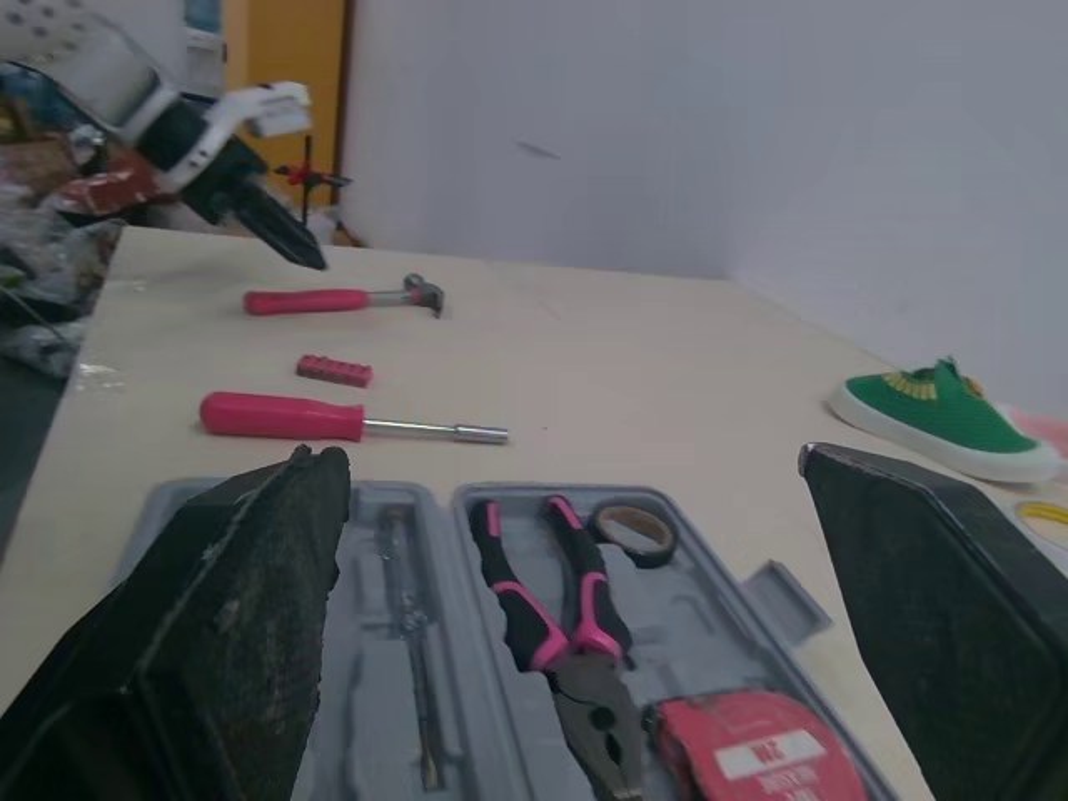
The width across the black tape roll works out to 4.2 cm.
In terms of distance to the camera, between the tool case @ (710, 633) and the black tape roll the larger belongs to the black tape roll.
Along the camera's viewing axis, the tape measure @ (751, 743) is 20.9 cm out.
